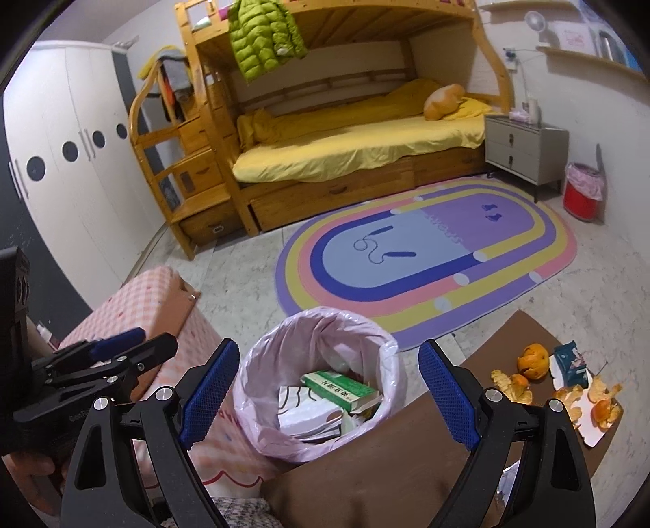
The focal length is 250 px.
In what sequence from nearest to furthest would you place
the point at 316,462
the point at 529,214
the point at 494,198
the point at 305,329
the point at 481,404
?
1. the point at 481,404
2. the point at 316,462
3. the point at 305,329
4. the point at 529,214
5. the point at 494,198

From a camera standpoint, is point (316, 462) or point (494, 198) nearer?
point (316, 462)

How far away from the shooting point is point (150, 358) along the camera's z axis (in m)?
0.12

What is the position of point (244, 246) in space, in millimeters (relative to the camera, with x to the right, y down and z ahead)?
(-465, -165, 1328)

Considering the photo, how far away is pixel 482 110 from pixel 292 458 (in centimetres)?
212.8

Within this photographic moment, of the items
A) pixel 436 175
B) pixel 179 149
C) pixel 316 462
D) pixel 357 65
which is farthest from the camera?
pixel 179 149

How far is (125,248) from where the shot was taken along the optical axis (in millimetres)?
1425

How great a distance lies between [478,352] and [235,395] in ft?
1.27

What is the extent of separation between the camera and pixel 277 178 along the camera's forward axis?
117.4cm

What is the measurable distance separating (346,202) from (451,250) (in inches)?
26.09

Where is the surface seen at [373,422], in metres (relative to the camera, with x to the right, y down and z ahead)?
(0.058, 0.189, 0.280)

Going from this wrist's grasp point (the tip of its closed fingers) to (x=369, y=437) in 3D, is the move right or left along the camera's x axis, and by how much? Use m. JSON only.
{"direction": "right", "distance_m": 0.049}

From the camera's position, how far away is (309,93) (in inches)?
80.11

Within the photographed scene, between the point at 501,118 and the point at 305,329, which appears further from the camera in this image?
the point at 501,118

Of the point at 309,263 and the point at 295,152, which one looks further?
the point at 295,152

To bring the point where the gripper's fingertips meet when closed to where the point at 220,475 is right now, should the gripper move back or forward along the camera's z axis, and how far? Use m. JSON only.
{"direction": "forward", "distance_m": 0.051}

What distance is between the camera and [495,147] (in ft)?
3.65

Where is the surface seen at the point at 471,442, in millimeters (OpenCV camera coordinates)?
(44, 52, 55)

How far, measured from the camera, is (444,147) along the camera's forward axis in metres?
1.21

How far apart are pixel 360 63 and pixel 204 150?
1.89 m

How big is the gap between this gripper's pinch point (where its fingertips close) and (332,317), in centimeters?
31.3

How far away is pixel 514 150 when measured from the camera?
993 millimetres

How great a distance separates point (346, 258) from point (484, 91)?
1808mm

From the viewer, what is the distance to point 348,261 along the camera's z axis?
3.283 ft

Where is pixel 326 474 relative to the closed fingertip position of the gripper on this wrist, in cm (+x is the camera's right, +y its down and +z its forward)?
(-0.3, 19.8, 9.9)

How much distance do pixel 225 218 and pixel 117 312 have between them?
3.661ft

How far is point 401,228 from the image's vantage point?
42.85 inches
